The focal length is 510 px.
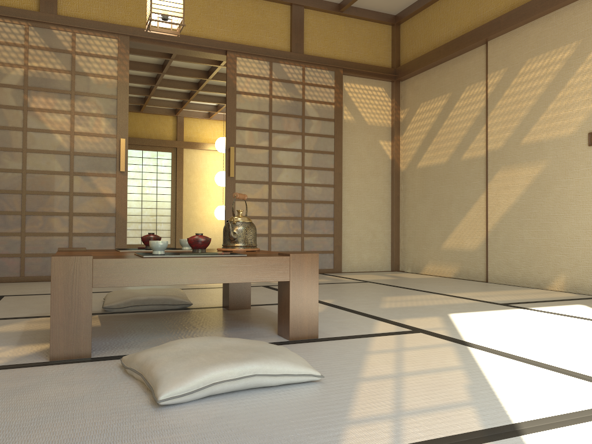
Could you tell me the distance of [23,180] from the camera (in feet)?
14.4

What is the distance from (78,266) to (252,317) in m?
1.08

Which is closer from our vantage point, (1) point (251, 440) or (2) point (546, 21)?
(1) point (251, 440)

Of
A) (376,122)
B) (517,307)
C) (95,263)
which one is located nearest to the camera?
(95,263)

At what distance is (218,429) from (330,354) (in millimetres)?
768

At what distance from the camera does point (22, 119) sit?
174 inches

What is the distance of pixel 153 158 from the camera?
10.7 meters

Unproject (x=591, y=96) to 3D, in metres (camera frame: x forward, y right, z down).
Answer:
(3.80, 2.19, -0.93)

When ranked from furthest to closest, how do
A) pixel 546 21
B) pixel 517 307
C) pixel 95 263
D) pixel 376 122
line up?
1. pixel 376 122
2. pixel 546 21
3. pixel 517 307
4. pixel 95 263

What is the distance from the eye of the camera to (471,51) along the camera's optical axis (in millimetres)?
4989

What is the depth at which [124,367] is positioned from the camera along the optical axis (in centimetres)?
164

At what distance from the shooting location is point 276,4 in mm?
5484

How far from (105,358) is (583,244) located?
351cm

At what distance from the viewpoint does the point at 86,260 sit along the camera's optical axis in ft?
5.79

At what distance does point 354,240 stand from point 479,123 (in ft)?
6.03

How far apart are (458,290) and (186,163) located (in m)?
8.12

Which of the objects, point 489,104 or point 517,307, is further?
point 489,104

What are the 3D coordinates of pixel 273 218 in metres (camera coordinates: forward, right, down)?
(5.31, -0.23, -0.03)

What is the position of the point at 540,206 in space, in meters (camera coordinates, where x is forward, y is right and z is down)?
(4.19, 2.00, -0.13)

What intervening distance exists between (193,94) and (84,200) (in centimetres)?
510

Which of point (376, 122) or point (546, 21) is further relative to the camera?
point (376, 122)

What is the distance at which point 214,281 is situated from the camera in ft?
6.37

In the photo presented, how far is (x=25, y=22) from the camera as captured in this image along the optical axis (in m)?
4.42
